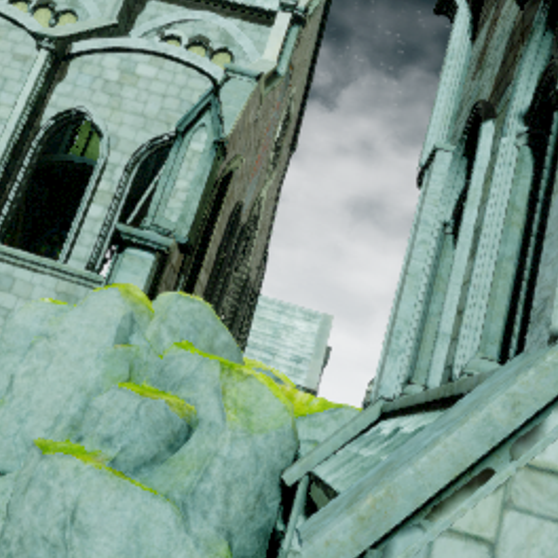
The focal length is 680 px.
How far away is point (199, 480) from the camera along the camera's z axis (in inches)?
388

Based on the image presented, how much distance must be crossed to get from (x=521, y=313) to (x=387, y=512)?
3027 mm

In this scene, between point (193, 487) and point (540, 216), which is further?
point (193, 487)

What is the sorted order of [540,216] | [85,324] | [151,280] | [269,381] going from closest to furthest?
[540,216] → [269,381] → [85,324] → [151,280]

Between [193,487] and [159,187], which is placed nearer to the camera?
[193,487]

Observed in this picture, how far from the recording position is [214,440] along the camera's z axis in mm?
10168

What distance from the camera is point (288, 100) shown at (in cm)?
2656

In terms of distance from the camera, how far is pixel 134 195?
1240 inches

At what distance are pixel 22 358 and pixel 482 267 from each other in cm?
843

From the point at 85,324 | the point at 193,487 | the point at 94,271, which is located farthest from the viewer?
the point at 94,271

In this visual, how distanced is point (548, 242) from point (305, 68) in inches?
1078

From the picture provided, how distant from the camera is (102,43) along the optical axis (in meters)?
19.4

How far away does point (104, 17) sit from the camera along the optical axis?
22.4 metres

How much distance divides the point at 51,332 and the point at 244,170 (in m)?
10.1

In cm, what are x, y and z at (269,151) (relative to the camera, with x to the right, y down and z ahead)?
(-43, -502, 2560)

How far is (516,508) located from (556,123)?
403cm

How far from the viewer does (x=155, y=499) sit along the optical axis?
9592 mm

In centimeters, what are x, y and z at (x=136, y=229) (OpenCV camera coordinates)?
(-280, -102, 1292)

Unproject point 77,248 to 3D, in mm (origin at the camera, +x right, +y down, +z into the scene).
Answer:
(-5551, -916, 18145)

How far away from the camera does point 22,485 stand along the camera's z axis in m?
10.1

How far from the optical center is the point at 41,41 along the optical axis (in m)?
18.6

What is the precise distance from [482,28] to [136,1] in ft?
51.4

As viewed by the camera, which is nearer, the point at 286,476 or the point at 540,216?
the point at 540,216
